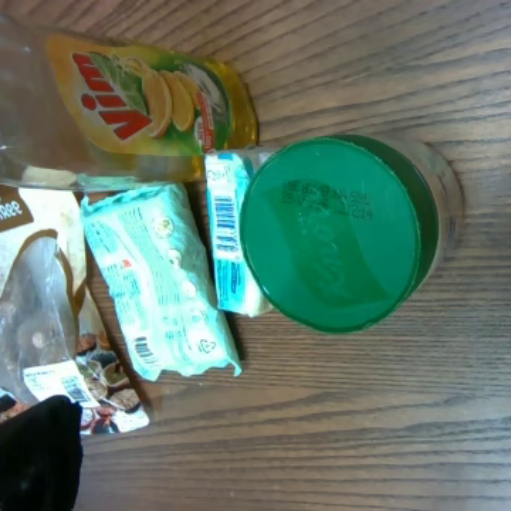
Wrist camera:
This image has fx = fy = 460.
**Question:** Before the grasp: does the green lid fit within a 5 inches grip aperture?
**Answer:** yep

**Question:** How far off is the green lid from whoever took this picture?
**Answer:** 5.8 inches.

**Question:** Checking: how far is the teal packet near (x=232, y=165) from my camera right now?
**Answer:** 7.7 inches, roughly.

